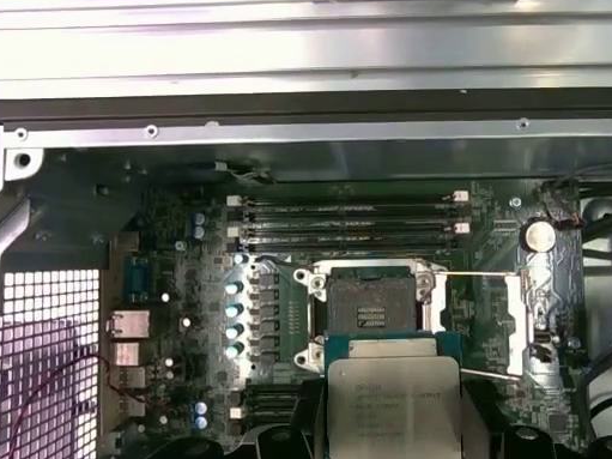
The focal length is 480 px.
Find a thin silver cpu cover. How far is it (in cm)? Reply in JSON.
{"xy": [393, 406], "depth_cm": 15.2}
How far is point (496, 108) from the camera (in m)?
0.176
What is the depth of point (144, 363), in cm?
29.9
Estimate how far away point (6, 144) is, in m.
0.176
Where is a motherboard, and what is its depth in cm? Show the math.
Location: (243, 272)
Edge pixels: (110, 315), (583, 313)
Apparent size = sqrt((583 - 110)^2 + (315 - 313)^2) = 473 px
Physical size: about 30.3 cm
Distance = focal length * physical size / apparent size = 480 * 30.3 / 473 = 30.7 cm
